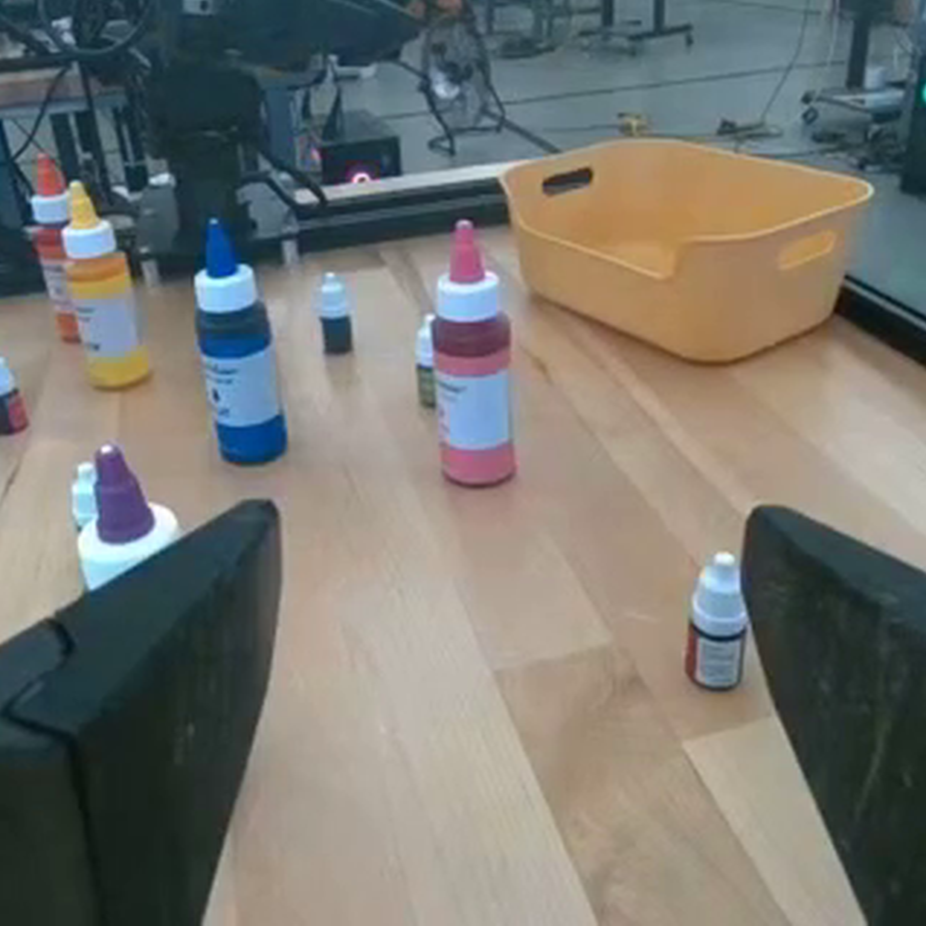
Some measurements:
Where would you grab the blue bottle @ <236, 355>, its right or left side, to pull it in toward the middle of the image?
Right.
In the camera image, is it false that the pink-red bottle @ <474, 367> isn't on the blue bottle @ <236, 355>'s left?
No.
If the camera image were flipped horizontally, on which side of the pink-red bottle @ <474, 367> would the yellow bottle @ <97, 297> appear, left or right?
Right.
